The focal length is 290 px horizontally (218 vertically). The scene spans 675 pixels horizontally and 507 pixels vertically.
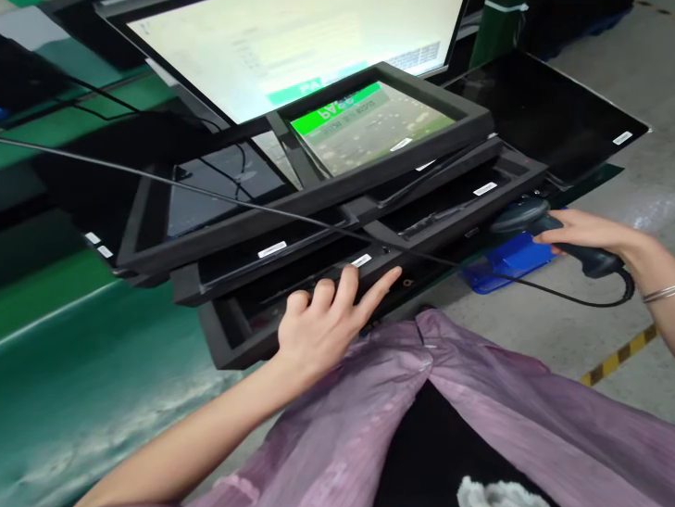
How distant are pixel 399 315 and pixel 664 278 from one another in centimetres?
102.4

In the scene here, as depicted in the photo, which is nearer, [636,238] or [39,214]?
[636,238]

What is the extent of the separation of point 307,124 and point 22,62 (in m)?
0.886

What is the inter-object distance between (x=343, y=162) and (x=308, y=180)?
0.180 ft

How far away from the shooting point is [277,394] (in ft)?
0.936

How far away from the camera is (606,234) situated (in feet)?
0.854

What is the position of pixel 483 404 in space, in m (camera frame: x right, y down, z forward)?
(0.115, 0.155, 0.227)

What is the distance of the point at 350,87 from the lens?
0.469 m

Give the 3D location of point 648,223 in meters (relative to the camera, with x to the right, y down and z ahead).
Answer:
(1.493, -0.179, 1.104)

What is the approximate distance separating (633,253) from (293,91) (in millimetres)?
545

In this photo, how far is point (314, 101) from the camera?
481 millimetres

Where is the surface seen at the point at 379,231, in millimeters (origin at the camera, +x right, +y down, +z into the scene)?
(49, -32, 323)

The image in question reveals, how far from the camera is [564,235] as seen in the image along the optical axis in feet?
0.962

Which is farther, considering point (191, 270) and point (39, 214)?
point (39, 214)

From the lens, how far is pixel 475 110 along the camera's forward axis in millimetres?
271

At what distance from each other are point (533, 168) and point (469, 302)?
101.5 centimetres

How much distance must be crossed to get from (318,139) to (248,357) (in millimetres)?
443

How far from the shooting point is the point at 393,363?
0.385 metres

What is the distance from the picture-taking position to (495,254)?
0.750m

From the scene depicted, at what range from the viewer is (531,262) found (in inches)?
31.96
